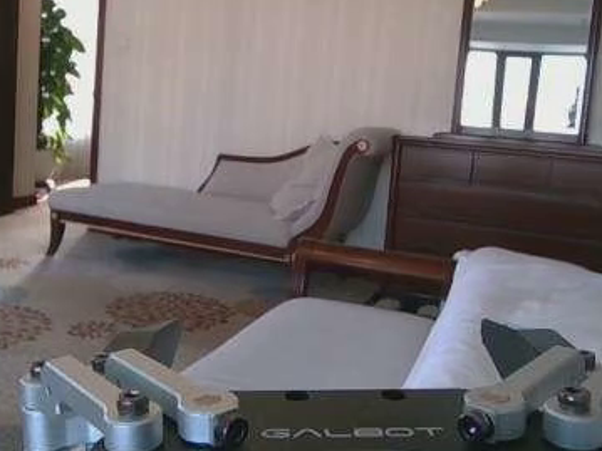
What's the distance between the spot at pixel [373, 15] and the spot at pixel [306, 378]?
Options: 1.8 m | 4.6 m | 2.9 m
2.9 m
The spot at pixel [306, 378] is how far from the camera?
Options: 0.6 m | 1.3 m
1.3 m
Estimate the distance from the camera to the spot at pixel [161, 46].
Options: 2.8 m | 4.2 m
4.2 m
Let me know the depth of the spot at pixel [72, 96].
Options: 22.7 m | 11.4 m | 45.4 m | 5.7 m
5.7 m
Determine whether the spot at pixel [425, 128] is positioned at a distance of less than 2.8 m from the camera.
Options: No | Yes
No
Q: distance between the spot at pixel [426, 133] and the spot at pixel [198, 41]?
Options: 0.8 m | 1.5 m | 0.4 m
1.5 m
